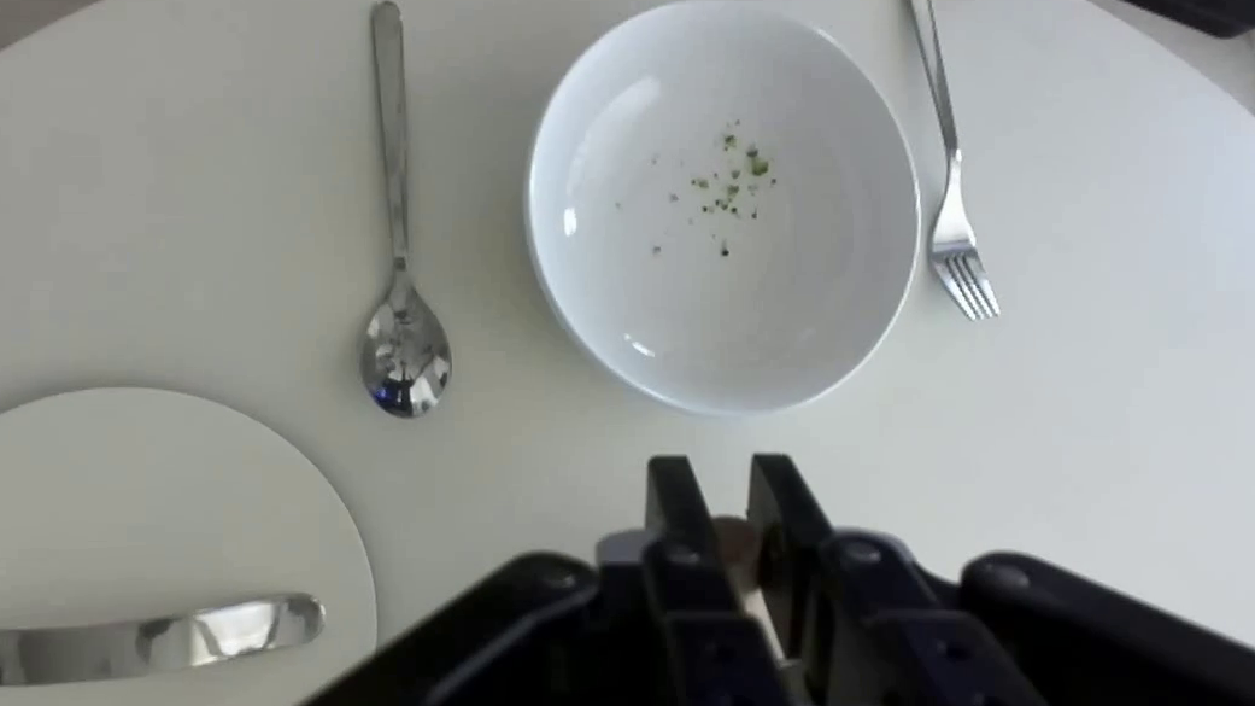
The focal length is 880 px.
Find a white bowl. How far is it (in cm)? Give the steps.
Location: (729, 303)
Opposite edges: (526, 207), (918, 207)
Apparent size = 918 - 526 = 392 px
True size ≈ 17.9 cm
Depth = focal length × true size / apparent size = 880 × 17.9 / 392 = 40.2 cm
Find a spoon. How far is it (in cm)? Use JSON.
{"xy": [403, 354], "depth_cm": 38.1}
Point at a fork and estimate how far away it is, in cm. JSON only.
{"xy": [955, 251], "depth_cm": 45.8}
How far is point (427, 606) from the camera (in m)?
0.406
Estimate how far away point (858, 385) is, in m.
0.451
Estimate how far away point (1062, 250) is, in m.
0.476
